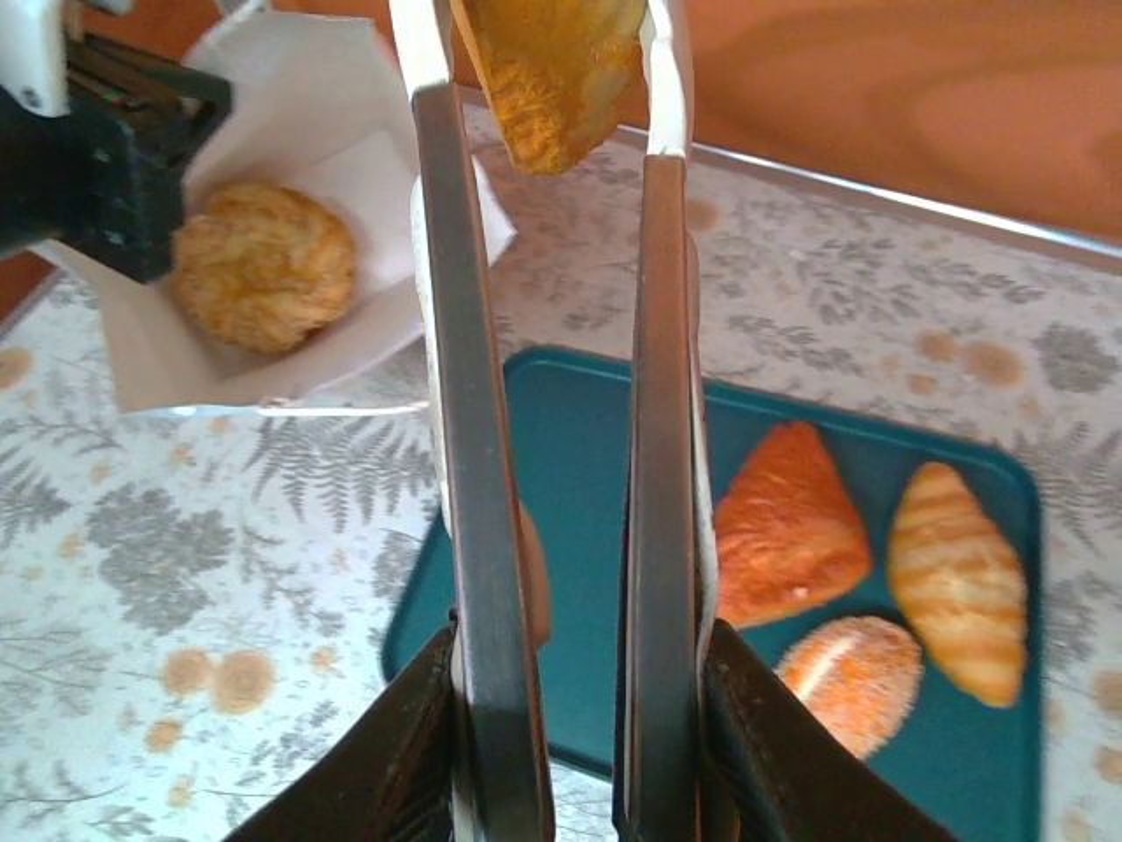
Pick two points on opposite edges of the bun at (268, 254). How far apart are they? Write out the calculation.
Real size ≈ 10.3 cm
Endpoints: (233, 344), (294, 191)
Size in the image = √((294 − 233)² + (344 − 191)²) = 165 px
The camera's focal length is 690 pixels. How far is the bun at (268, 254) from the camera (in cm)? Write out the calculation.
Depth = focal length × real size ÷ size in the image = 690 × 10.3 ÷ 165 = 43.1 cm
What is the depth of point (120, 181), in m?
0.233
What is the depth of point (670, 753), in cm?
7.7
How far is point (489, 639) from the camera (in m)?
0.077
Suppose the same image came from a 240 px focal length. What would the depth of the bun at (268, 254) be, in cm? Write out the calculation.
Depth = focal length × real size ÷ size in the image = 240 × 10.3 ÷ 165 = 15.0 cm
